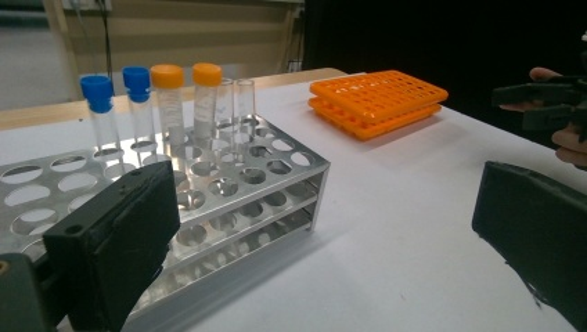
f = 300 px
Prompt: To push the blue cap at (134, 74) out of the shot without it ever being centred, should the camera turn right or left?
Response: Right.

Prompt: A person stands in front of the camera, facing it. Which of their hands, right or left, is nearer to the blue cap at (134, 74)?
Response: Right.

